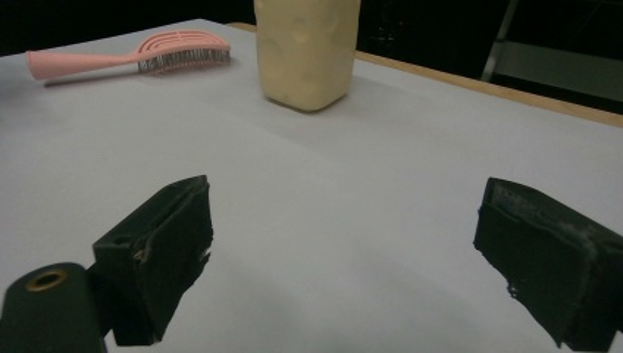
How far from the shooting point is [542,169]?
0.261m

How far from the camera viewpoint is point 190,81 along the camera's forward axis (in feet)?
1.272

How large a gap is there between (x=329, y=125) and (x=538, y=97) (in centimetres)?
29.2

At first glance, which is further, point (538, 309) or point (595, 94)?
point (595, 94)

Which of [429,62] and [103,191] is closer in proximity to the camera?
[103,191]

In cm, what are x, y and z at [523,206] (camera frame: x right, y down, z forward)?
(5.0, 0.7, 7.4)

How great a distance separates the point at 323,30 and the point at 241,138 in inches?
4.71

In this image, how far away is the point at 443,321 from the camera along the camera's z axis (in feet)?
0.522

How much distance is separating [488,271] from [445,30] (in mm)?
1593

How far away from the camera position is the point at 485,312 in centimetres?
16.3

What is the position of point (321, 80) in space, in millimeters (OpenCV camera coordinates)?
(10, -92, 305)

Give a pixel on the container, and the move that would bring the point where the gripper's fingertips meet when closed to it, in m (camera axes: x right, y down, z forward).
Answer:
[307,50], offset (-0.012, -0.118, 0.172)

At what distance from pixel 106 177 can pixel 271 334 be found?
179 millimetres

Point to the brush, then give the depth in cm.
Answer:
[182,49], 40.0 cm

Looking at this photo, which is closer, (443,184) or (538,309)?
(538,309)

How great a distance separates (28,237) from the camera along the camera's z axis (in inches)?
7.66

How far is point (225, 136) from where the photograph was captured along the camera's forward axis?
29.1 centimetres

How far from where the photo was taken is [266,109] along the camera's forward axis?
33.5 cm

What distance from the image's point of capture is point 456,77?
48.1 cm
